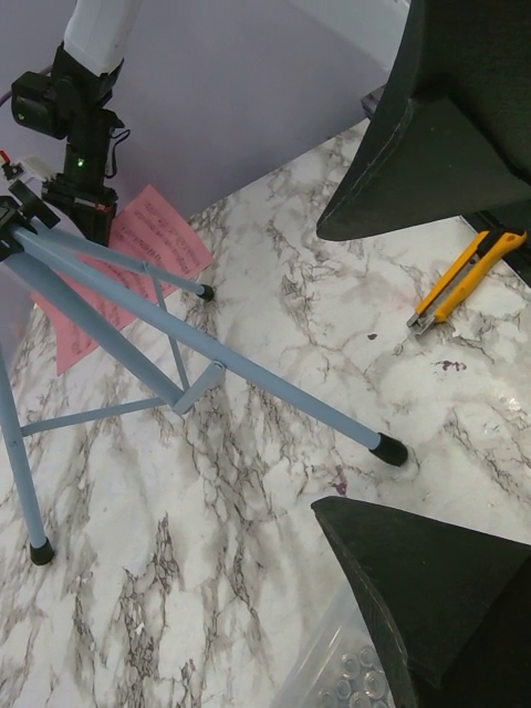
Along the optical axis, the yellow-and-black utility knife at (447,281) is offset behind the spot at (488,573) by 30 cm.
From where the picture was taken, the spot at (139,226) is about 70 cm away.
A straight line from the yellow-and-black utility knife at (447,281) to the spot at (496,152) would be 34 cm long.
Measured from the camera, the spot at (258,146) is 76 cm away.
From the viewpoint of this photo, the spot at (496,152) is 8 cm away.
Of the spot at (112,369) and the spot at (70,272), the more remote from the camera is the spot at (112,369).
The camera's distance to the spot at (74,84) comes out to 52 cm.
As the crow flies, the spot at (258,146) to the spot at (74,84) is 33 cm.
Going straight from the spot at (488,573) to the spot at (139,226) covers 71 cm.
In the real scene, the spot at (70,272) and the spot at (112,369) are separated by 34 cm, point to point.
